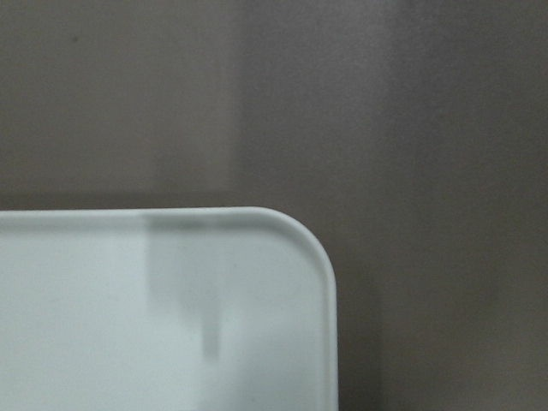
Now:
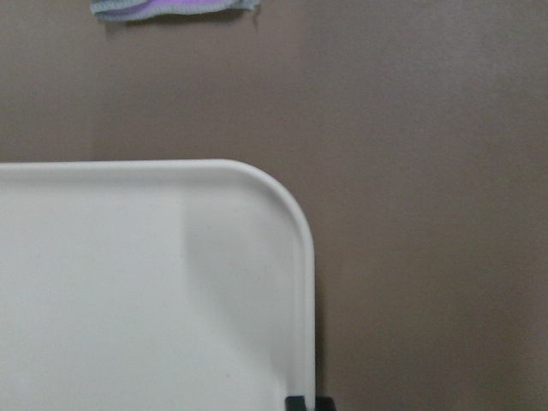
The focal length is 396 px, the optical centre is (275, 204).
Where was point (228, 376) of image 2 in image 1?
out of view
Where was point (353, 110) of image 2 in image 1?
out of view
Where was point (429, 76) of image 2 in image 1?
out of view
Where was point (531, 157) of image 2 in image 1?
out of view
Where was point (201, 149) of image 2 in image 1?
out of view
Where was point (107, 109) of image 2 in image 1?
out of view
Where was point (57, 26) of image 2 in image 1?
out of view
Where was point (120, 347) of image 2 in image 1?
out of view
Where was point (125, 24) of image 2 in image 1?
out of view
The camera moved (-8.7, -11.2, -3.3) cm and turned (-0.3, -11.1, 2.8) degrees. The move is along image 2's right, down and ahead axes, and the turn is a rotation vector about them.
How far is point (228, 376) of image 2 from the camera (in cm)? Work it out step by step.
Match in image 1: out of view, so can't triangulate
Depth ≈ 20.7 cm
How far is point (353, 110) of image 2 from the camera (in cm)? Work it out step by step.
Match in image 1: out of view, so can't triangulate
Depth ≈ 22.4 cm
